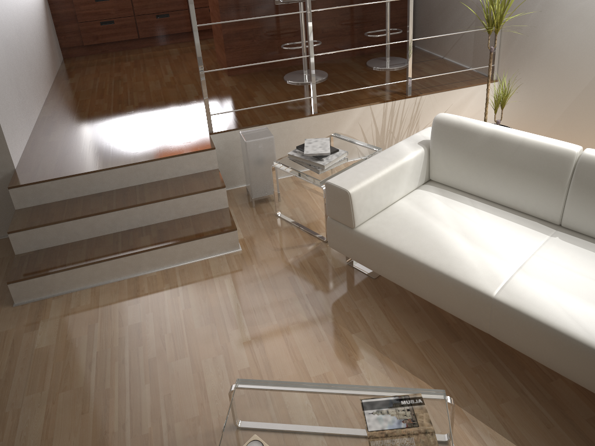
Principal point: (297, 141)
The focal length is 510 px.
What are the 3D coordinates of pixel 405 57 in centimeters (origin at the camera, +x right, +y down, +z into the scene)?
(102, -79, 480)

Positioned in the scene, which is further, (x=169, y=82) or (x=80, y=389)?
(x=169, y=82)

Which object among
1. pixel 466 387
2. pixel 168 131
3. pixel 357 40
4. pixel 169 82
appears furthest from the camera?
pixel 357 40

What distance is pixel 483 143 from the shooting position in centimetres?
250

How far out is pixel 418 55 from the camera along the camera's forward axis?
15.9 ft

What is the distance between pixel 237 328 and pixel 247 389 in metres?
0.62

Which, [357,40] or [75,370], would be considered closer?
[75,370]

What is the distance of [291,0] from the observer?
13.1 ft

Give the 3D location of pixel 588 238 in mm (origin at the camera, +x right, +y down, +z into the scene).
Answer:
(1254, 418, 2195)

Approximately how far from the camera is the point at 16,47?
375 cm

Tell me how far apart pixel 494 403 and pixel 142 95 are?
11.3 feet

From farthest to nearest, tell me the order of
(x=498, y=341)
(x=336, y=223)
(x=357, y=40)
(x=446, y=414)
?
1. (x=357, y=40)
2. (x=336, y=223)
3. (x=498, y=341)
4. (x=446, y=414)

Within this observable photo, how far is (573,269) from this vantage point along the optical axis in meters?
2.01

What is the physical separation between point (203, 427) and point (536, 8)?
3231 millimetres

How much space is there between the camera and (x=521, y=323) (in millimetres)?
1868

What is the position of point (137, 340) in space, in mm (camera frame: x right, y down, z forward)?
(-747, 929, 2375)

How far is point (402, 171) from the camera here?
8.50 feet

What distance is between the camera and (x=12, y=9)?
3859 mm

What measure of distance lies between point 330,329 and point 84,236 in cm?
151

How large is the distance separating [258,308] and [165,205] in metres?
0.88

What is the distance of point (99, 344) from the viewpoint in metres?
2.37

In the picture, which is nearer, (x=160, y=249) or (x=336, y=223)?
(x=336, y=223)

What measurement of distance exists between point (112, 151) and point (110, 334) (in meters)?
1.24
